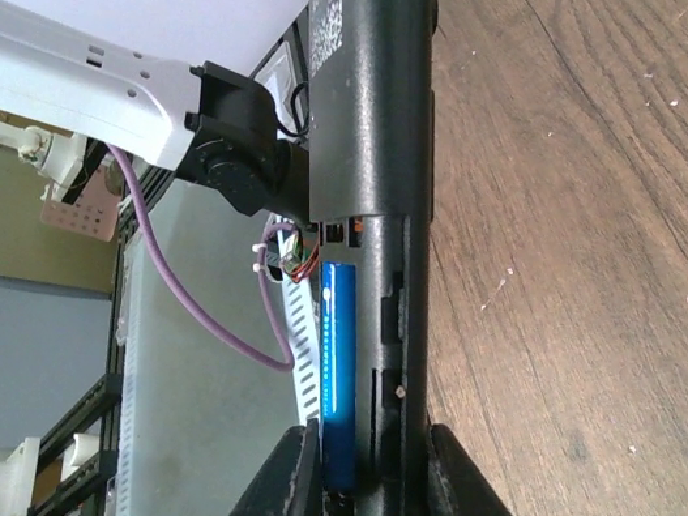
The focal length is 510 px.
The camera is separated from the blue battery by 85 millimeters.
Taking its longest dimension, the blue battery measures about 39 millimeters.
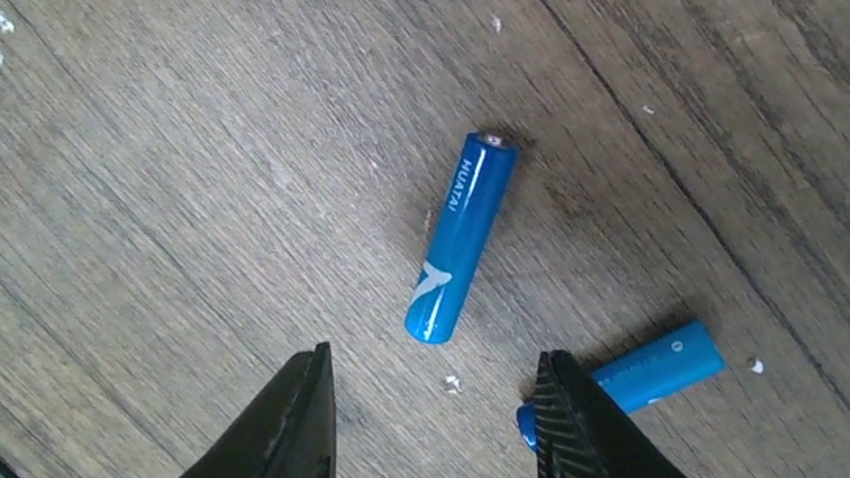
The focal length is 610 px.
The camera is separated from the blue battery at pixel (478, 185) by 114 millimeters.
